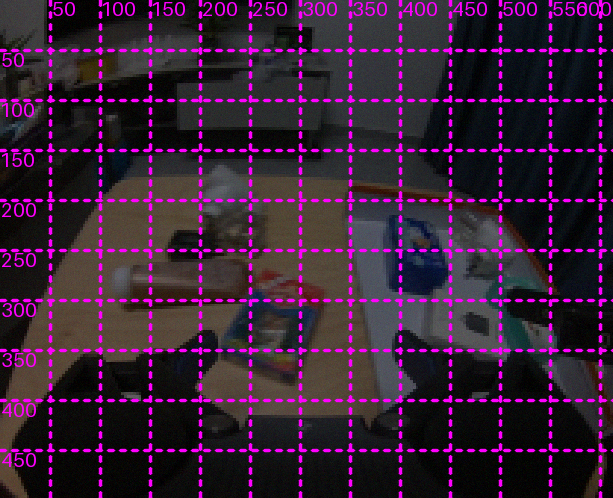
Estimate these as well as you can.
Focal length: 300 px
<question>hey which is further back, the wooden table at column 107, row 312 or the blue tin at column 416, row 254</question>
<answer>the blue tin</answer>
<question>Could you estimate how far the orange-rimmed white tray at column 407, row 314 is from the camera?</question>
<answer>approx. 268 millimeters</answer>
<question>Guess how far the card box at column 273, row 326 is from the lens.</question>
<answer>approx. 221 millimeters</answer>
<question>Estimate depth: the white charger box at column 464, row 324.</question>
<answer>approx. 230 millimeters</answer>
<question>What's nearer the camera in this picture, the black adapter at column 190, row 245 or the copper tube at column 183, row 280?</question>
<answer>the copper tube</answer>
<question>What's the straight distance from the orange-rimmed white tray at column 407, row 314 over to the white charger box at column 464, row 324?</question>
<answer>approx. 57 millimeters</answer>
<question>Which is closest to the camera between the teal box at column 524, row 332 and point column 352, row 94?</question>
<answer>the teal box at column 524, row 332</answer>
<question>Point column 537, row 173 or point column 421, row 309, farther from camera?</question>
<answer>point column 537, row 173</answer>
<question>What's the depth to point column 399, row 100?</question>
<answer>approx. 1587 millimeters</answer>
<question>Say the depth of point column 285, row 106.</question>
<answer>approx. 1126 millimeters</answer>
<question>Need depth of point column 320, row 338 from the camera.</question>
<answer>approx. 240 millimeters</answer>
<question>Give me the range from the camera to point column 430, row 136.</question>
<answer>approx. 1575 millimeters</answer>
